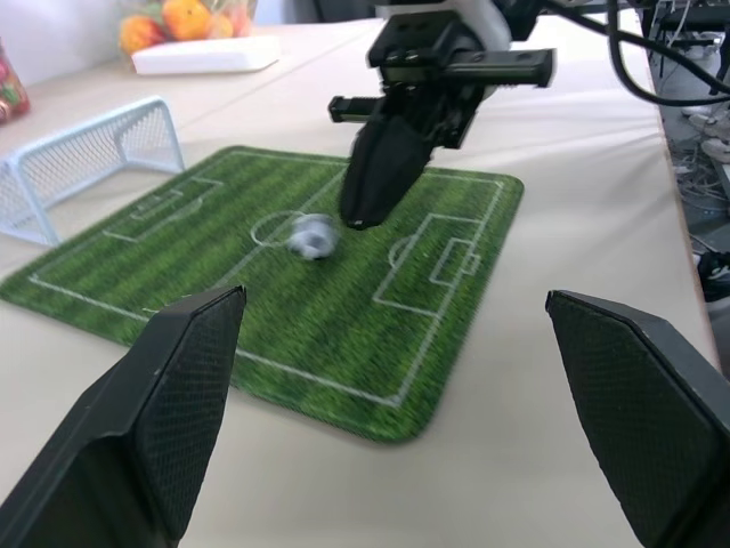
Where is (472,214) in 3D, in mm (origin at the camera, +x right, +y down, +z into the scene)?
(60, -34, 250)

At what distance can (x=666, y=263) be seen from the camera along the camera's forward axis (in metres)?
0.207

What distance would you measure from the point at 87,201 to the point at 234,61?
0.372 metres

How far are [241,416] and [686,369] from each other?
0.134 metres

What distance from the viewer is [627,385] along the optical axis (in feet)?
0.241

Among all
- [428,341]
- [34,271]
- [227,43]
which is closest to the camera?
[428,341]

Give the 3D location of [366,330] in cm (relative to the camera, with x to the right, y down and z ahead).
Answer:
(0.1, 2.2, 18.2)

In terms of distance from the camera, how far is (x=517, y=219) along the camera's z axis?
24.7cm

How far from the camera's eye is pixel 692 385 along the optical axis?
6.2cm

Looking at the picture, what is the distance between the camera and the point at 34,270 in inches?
9.70

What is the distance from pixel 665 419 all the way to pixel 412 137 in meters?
0.157

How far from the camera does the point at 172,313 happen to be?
0.078m

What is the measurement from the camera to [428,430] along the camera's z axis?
0.145 metres

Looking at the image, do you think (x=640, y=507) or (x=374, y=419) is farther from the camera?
(x=374, y=419)

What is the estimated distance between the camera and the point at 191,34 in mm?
706

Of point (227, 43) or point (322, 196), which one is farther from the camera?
point (227, 43)

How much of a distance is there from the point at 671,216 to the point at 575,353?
0.645ft

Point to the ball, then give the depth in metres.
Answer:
[310,239], 0.223 metres
